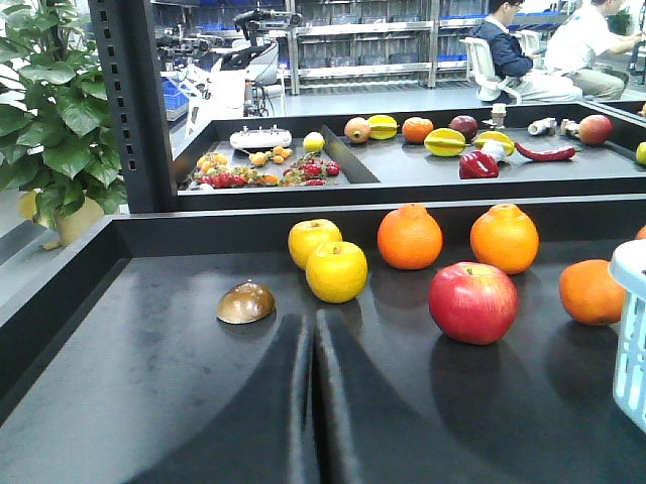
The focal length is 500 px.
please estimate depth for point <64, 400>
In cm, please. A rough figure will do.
50 centimetres
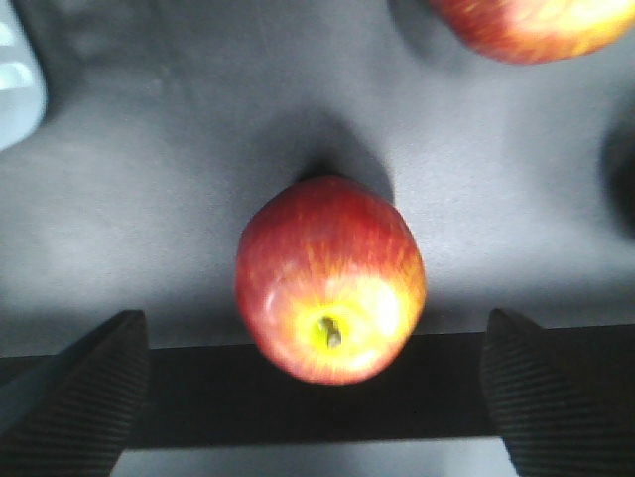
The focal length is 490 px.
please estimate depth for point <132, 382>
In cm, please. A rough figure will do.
11 centimetres
